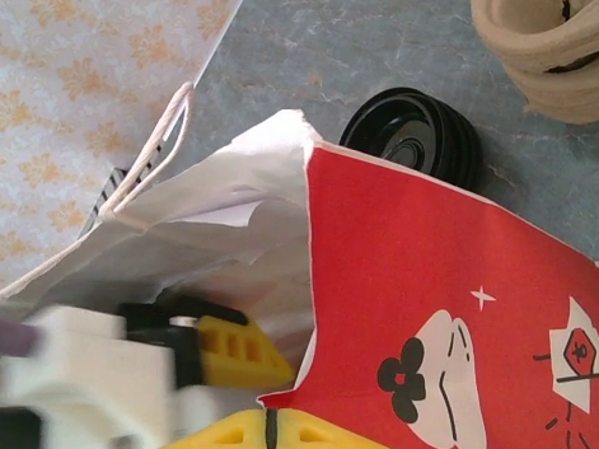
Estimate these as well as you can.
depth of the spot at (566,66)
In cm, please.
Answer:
The spot at (566,66) sits about 22.8 cm away.
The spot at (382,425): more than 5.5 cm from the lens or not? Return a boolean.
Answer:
true
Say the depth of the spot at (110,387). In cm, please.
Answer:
Approximately 11.4 cm.
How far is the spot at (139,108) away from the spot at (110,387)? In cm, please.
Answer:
Approximately 62.3 cm.
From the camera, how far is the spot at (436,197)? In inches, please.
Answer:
Somewhere near 6.1 in.
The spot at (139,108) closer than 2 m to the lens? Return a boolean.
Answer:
true
